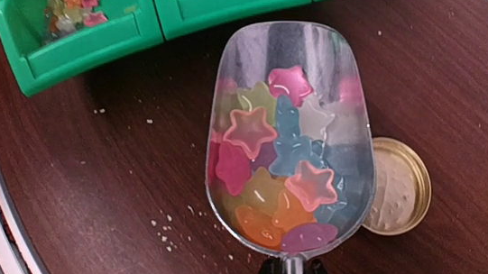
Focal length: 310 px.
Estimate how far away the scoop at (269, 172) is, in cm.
10.8
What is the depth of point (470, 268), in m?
0.221
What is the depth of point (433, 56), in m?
0.342
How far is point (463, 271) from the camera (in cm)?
21.9
